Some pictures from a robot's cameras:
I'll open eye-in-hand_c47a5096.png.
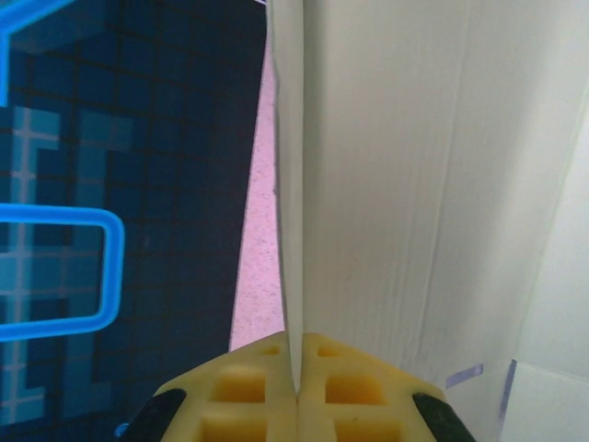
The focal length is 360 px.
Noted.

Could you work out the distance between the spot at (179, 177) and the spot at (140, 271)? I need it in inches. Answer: About 4.5 inches, straight-line.
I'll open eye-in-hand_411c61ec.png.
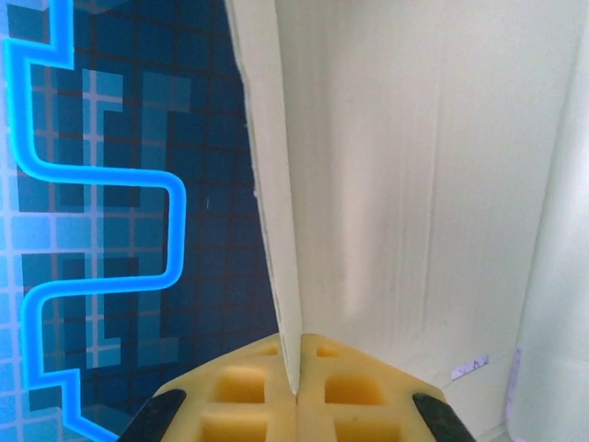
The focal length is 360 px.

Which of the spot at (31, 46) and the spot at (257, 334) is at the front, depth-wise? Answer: The nearer one is the spot at (31, 46).
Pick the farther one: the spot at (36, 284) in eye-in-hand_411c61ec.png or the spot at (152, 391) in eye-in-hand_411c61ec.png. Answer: The spot at (152, 391) in eye-in-hand_411c61ec.png is the more distant one.
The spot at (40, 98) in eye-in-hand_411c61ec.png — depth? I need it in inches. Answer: Depth: 12.4 inches.
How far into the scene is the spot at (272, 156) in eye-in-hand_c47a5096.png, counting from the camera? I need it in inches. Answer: The camera is 16.1 inches from the spot at (272, 156) in eye-in-hand_c47a5096.png.
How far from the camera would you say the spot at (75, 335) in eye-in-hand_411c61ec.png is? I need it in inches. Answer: The depth is 14.8 inches.
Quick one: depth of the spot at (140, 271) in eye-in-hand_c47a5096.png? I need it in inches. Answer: Around 15.7 inches.
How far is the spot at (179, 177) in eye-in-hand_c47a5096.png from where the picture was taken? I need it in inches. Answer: Roughly 15.9 inches.
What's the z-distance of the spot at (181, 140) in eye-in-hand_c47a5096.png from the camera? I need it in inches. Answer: 15.7 inches, roughly.
